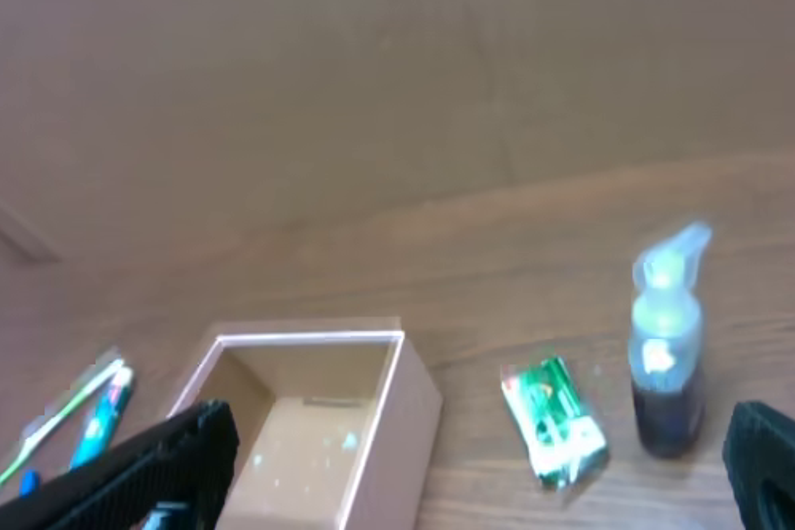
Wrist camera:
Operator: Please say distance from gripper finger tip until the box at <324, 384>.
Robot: 16.7 in
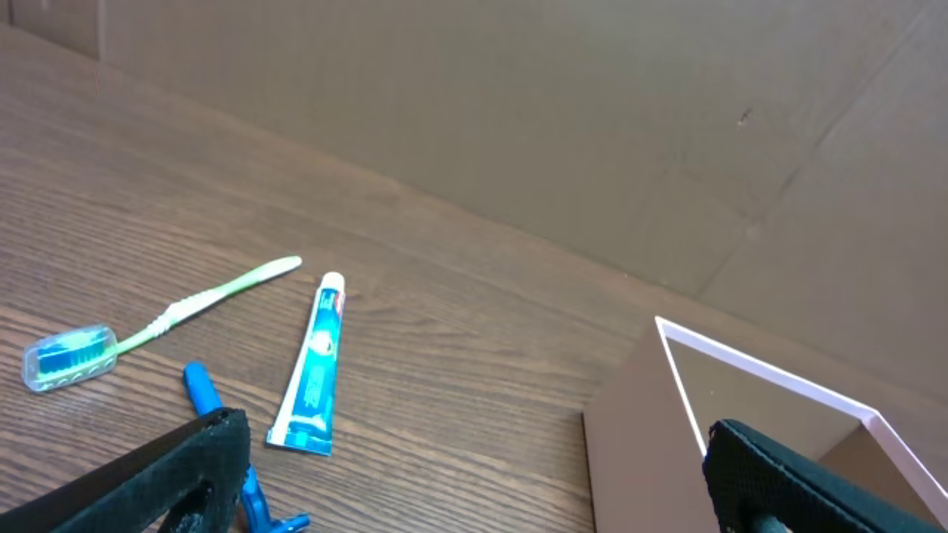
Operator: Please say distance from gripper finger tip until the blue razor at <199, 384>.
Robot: 8.5 in
